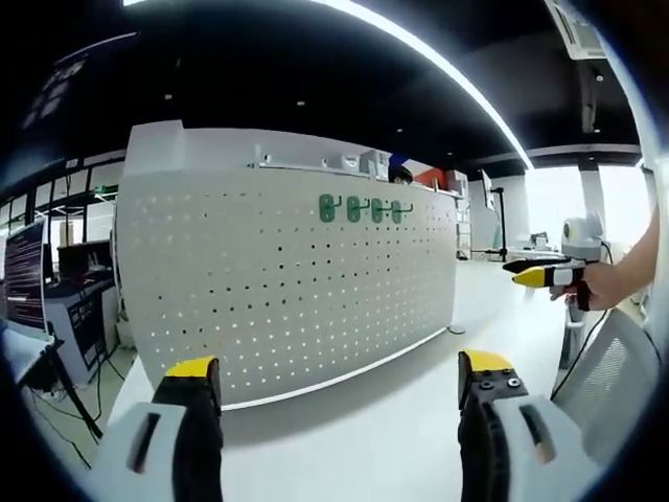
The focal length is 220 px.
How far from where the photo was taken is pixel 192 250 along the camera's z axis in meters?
0.25

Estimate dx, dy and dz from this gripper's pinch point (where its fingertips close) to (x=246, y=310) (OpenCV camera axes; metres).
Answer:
(-0.126, 0.026, 0.162)

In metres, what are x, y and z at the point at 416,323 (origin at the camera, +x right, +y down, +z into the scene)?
(0.186, 0.159, 0.480)

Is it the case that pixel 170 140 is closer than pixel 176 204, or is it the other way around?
pixel 176 204

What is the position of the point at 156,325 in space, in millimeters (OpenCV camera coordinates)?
(-250, 96, 218)

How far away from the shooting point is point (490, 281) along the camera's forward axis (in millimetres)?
1024

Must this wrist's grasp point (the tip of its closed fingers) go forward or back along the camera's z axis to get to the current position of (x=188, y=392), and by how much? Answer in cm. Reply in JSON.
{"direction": "back", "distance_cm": 6.6}

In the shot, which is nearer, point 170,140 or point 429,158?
point 170,140

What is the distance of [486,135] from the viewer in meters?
2.90

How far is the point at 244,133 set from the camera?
7.925 feet

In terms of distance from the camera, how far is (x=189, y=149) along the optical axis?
207.5 cm

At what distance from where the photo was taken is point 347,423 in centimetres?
26.3

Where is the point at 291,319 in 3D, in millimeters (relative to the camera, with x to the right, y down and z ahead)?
(-70, 97, 322)

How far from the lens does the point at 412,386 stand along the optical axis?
33.8 centimetres

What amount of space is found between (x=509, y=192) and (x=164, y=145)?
658.4 centimetres

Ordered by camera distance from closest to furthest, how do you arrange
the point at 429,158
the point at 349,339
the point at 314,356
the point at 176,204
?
1. the point at 176,204
2. the point at 314,356
3. the point at 349,339
4. the point at 429,158

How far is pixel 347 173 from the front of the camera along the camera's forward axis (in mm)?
2670

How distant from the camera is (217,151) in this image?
7.449ft

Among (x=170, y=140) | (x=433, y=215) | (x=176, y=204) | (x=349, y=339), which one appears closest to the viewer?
(x=176, y=204)

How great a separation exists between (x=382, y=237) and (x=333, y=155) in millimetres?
3076

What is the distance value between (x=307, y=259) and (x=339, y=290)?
0.08m

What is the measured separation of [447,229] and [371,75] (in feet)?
7.81

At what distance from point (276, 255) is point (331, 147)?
126.30 inches

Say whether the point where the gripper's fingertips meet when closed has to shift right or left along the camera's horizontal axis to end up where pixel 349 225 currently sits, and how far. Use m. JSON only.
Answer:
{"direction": "right", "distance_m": 0.023}

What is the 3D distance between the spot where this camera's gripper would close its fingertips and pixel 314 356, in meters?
0.25

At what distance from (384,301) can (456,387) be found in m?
0.22

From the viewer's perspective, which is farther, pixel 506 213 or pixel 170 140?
pixel 506 213
